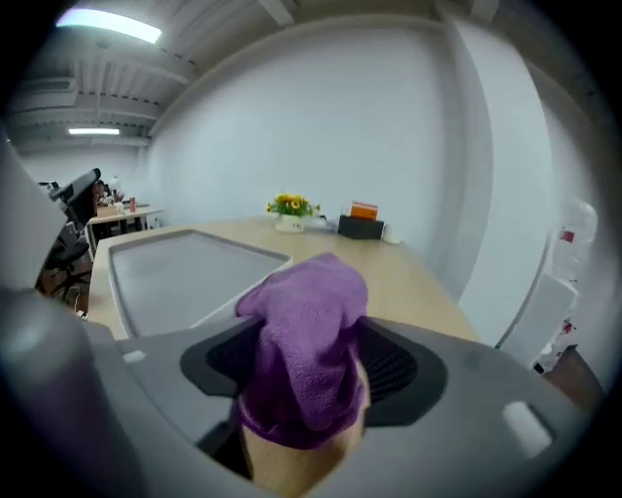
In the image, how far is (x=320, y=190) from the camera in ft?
2.972

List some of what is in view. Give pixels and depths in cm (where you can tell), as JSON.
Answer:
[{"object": "tray", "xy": [186, 273], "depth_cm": 19.4}, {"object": "cloth", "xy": [309, 312]}]

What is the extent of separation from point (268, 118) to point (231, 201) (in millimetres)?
788

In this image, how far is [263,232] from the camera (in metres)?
0.564

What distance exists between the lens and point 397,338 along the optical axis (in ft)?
0.183

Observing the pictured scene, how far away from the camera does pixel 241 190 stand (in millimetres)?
1164

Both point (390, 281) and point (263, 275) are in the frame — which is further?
point (390, 281)

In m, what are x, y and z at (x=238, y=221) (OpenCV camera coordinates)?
(-0.389, -0.139, 0.750)

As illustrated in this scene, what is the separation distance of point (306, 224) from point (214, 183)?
4.169 feet

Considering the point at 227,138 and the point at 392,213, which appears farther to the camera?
the point at 227,138

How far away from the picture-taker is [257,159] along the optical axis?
1.030 meters

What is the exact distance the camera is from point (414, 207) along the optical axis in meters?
0.719

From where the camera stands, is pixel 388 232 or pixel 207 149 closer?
pixel 388 232

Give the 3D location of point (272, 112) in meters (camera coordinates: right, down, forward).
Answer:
(-0.287, -1.040, 0.880)

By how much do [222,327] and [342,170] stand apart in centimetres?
94.6

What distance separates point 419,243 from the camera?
0.751 metres

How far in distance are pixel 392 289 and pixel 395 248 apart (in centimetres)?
39.0

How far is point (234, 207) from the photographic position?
4.077ft
